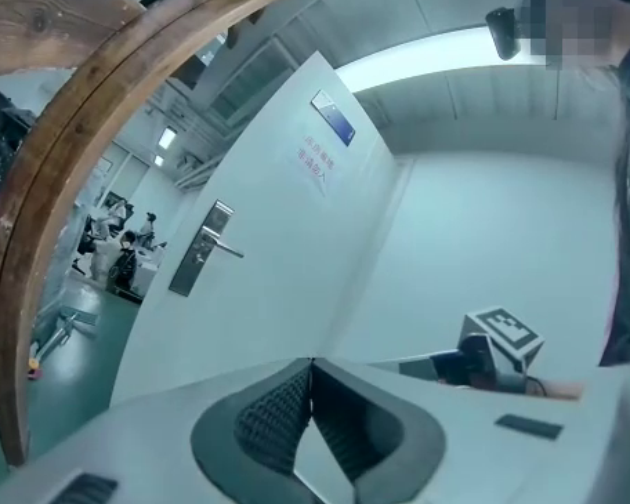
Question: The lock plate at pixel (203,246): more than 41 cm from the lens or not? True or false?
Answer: true

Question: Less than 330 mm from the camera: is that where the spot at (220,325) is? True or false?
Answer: false

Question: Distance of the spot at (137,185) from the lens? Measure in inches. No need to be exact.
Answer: around 135 in

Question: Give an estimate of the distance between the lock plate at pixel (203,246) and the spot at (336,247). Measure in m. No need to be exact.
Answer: around 0.64 m

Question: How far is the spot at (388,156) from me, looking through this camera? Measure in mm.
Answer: around 1256 mm

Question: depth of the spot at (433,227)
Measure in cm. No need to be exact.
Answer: around 106 cm

